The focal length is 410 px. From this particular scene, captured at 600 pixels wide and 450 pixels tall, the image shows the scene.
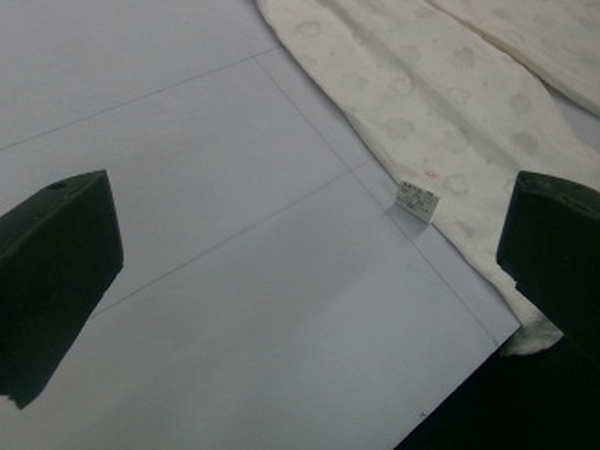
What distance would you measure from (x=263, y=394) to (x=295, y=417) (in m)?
0.015

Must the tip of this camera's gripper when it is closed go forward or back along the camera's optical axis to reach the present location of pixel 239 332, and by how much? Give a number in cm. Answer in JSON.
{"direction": "forward", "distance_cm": 5.7}

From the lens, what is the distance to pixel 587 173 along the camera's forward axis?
0.237 metres

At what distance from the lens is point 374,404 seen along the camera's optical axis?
163 millimetres

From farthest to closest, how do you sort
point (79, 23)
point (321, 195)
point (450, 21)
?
point (450, 21) → point (79, 23) → point (321, 195)

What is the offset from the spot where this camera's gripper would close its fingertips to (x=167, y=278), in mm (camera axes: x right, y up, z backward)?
(-56, -27, -61)

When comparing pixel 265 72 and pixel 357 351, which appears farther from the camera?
pixel 265 72

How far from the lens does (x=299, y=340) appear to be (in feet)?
0.554

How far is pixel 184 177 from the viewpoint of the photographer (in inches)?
7.60

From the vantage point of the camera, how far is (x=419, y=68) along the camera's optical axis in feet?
0.838

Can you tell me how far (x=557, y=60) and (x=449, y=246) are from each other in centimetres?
17.7

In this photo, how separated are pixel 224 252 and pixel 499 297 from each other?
0.432 ft

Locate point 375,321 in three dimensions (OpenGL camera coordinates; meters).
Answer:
(0.033, -0.042, -0.179)

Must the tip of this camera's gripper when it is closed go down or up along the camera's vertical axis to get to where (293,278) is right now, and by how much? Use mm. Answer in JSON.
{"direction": "down", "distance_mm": 28}

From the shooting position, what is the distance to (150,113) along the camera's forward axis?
8.11 inches

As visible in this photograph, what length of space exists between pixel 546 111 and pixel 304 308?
201mm

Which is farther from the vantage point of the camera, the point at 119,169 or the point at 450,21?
the point at 450,21

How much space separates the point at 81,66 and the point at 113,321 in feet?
0.462

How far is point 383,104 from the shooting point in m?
0.237

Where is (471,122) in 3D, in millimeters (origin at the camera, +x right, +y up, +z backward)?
(100, 60, -241)

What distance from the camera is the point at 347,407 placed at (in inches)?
6.32

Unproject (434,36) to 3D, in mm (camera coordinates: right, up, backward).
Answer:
(88, 124, -271)

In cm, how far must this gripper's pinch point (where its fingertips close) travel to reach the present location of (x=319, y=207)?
9.3

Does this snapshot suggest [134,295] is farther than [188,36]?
No

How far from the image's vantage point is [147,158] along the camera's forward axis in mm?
193

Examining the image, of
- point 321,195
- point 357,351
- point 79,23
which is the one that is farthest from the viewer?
point 79,23

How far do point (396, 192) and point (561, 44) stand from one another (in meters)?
0.195
